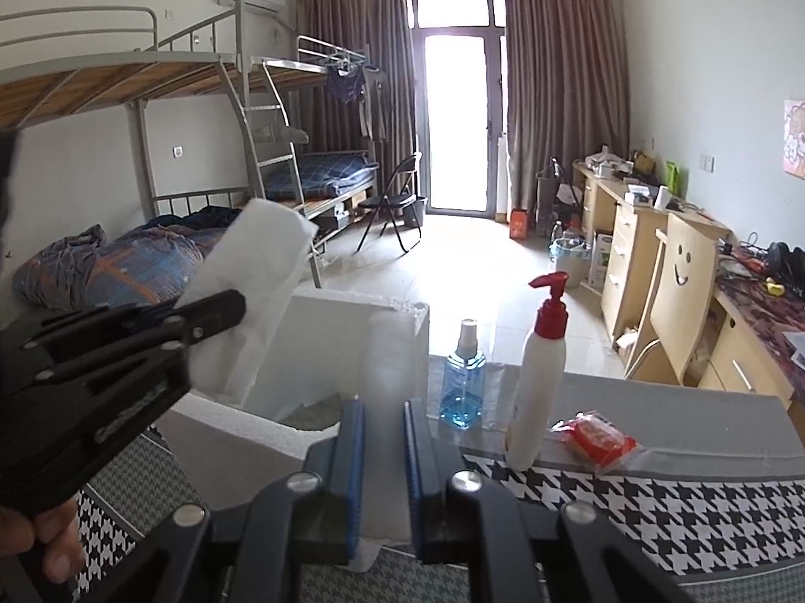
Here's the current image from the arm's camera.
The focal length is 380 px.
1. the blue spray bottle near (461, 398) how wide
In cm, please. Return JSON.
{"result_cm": 4.3}
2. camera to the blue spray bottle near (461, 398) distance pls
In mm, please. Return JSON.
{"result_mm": 385}
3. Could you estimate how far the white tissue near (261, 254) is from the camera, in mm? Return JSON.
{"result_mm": 201}
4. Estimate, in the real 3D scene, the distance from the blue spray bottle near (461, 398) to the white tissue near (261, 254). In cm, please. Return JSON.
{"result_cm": 26.8}
